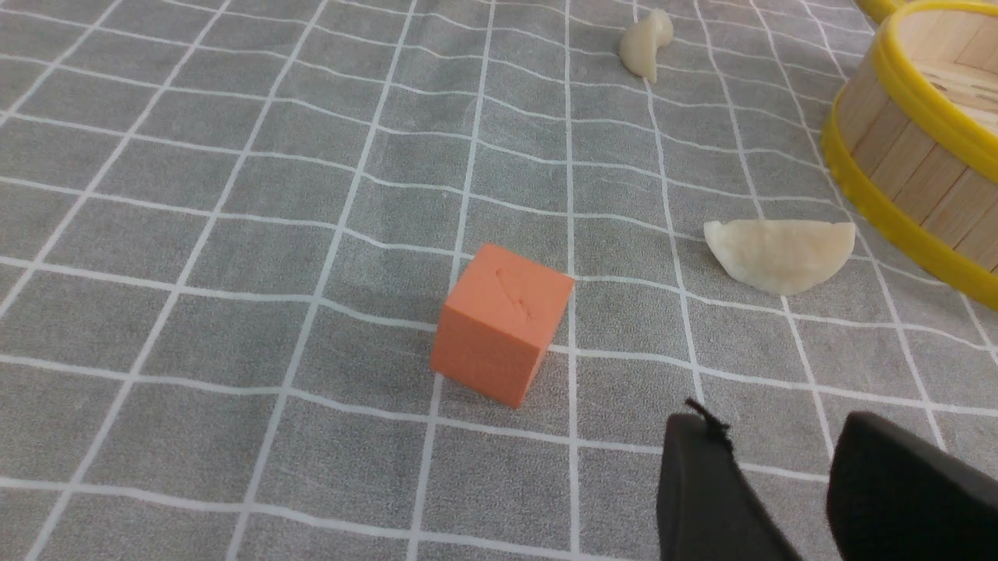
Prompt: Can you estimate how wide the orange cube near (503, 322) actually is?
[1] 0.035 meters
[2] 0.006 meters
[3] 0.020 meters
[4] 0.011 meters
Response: 1

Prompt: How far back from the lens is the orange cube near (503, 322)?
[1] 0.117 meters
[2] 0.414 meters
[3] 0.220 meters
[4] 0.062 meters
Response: 3

